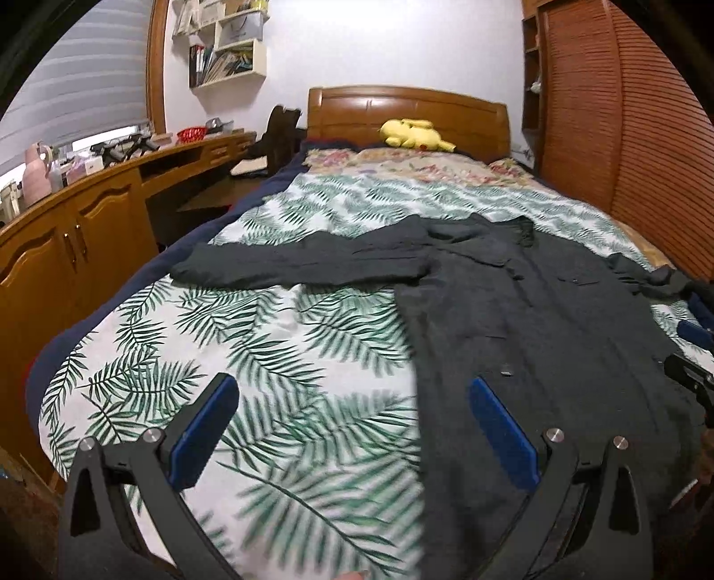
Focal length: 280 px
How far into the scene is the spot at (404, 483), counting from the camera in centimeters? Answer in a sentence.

It's about 14.5 cm away.

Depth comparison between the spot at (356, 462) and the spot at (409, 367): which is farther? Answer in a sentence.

The spot at (409, 367) is the farther one.

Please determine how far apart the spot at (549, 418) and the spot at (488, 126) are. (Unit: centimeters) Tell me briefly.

Roughly 206.2 cm.

